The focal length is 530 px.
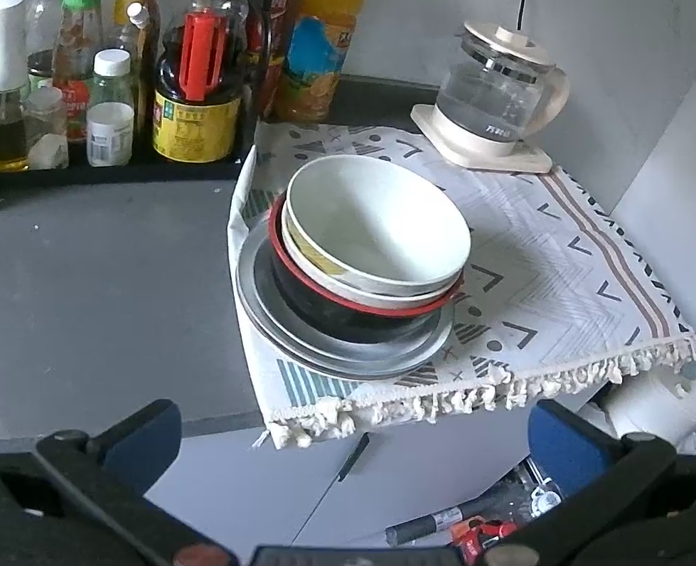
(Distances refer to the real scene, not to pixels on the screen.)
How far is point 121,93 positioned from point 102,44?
0.203 feet

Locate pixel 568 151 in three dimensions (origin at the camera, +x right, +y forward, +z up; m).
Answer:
(0.514, 1.134, 0.307)

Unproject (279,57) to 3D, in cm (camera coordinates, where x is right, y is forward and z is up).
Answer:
(-9.3, 66.9, 30.5)

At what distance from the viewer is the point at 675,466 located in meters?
0.080

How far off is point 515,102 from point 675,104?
76.5 centimetres

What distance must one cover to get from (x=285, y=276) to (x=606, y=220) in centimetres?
63.4

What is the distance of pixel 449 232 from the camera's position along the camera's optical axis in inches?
17.52

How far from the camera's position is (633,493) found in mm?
72

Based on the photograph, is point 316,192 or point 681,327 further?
point 681,327

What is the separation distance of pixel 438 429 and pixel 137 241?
418mm

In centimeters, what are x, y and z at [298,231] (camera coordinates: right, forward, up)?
(-3.5, 37.5, 3.7)

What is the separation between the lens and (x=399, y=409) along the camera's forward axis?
18.37 inches

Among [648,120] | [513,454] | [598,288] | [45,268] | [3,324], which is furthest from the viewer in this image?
[648,120]

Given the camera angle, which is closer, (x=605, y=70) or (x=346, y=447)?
(x=346, y=447)

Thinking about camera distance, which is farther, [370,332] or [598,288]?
[598,288]

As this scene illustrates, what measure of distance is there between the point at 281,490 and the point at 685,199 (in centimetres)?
121.9

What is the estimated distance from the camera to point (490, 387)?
0.501m

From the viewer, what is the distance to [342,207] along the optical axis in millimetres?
469

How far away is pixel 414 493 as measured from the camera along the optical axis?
34.24 inches

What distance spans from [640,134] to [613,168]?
0.399ft

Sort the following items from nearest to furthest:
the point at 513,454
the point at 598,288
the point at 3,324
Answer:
the point at 3,324, the point at 598,288, the point at 513,454

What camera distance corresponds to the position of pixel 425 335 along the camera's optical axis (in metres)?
0.456

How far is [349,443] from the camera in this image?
22.03 inches
